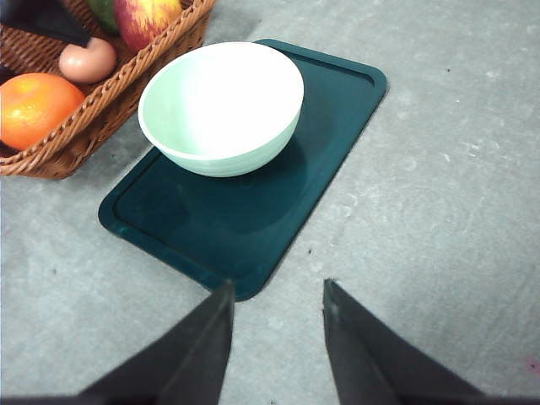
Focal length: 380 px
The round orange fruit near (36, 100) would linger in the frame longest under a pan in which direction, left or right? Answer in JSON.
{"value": "left"}
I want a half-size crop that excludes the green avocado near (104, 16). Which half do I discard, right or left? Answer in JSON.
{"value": "left"}
